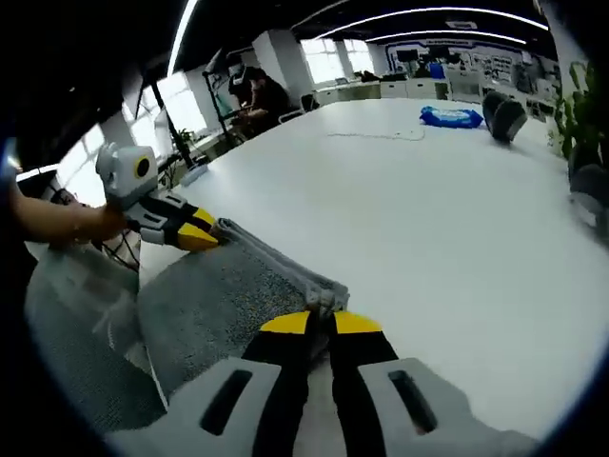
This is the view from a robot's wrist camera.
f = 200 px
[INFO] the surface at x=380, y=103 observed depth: 76.6 cm
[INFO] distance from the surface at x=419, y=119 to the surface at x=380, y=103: 38.5 cm
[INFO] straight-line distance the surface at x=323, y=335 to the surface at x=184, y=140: 333.5 cm
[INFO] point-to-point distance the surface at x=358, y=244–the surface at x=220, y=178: 45.9 cm
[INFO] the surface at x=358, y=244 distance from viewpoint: 19.5 cm
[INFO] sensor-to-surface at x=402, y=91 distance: 200.7 cm
